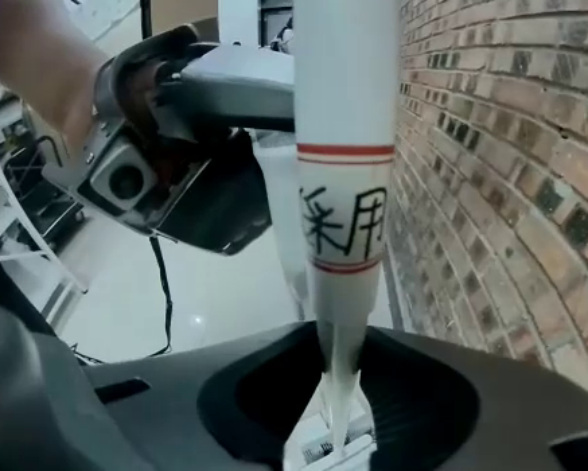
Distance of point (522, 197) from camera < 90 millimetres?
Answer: Nope
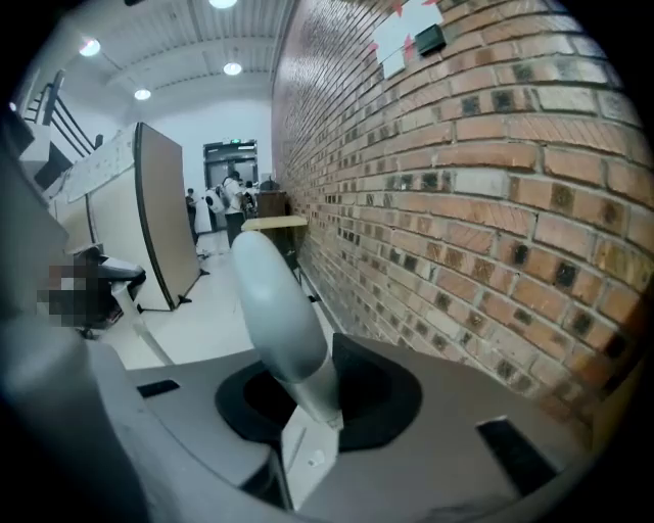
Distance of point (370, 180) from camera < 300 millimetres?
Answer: Nope
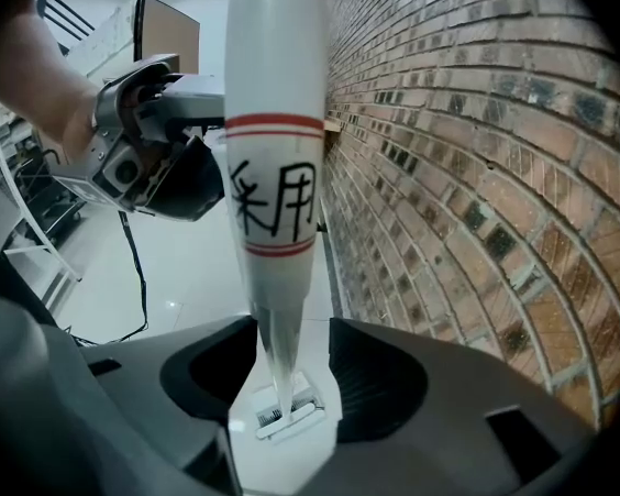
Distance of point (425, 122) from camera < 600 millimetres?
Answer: Yep
